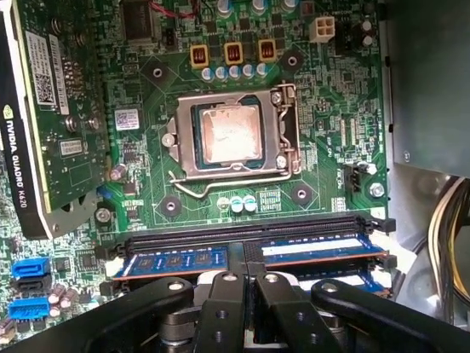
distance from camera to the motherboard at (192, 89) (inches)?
7.3 inches
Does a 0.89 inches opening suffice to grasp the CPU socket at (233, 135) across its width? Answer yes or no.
no
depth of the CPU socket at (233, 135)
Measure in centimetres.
18.5 centimetres
